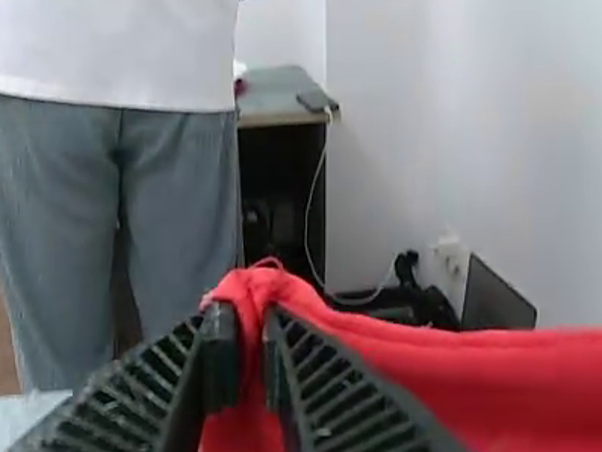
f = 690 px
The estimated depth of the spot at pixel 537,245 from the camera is 58.1 inches.
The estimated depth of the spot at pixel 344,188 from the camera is 82.7 inches.
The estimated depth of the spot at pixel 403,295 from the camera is 82.6 inches.
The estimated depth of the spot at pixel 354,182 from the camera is 82.0 inches.
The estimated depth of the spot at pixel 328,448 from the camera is 3.7 inches.
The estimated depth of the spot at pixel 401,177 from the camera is 80.6 inches.
